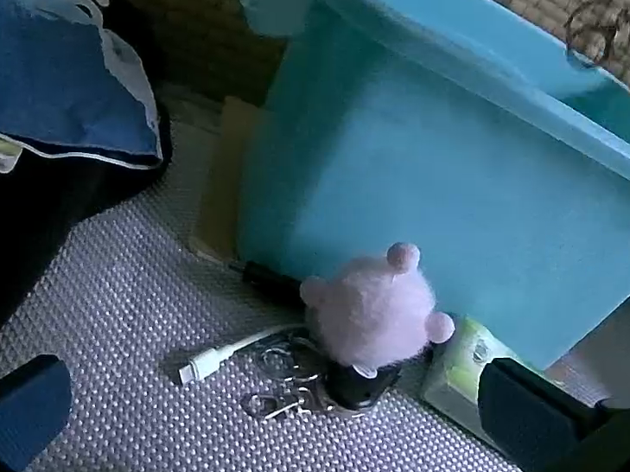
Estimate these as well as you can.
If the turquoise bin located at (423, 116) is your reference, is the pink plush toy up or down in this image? down
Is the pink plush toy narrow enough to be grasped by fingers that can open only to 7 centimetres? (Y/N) Y.
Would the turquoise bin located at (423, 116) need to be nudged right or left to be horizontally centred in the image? left
